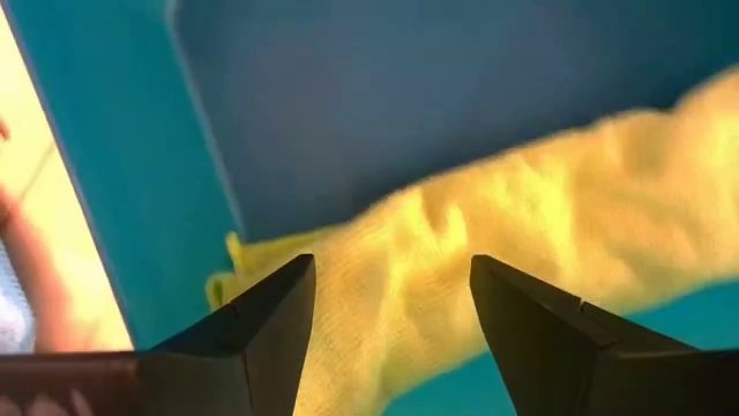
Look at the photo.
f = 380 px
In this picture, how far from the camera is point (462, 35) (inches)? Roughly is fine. 6 inches
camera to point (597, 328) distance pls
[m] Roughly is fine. 0.07 metres
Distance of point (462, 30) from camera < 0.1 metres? no
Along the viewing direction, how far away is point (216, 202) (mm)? 149 millimetres
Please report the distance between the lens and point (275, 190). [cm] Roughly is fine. 15 centimetres
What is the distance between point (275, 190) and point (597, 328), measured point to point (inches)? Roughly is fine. 5 inches
